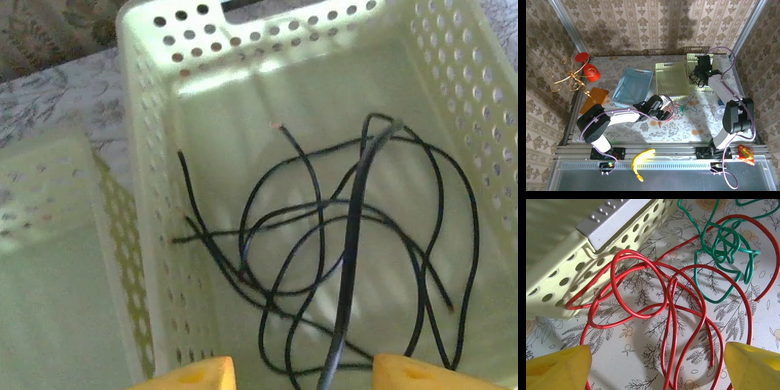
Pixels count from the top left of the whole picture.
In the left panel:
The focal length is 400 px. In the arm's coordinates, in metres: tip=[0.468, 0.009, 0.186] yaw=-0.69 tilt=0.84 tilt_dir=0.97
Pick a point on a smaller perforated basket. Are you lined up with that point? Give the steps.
Smaller perforated basket: at (503, 182)
Going straight down, the gripper lands at: (329, 383)
Offset right in the picture ≈ 0.109 m
Offset up in the picture ≈ 0.108 m
Picture right, in the arm's axes = (cos(yaw), sin(yaw)) = (cos(-0.69), sin(-0.69)) = (0.771, -0.637)
Picture up, in the arm's axes = (-sin(yaw), cos(yaw)) = (0.637, 0.771)
Move = offset right · picture right + offset up · picture up = 0.109 · (0.771, -0.637) + 0.108 · (0.637, 0.771) = (0.153, 0.014) m
Target = tip + move = (0.468, 0.009) + (0.153, 0.014) = (0.621, 0.023) m
Length of the move = √(0.153² + 0.014²) = 0.154 m
Lined up (within 0.02 m)? 0.154 ≥ 0.02, so no
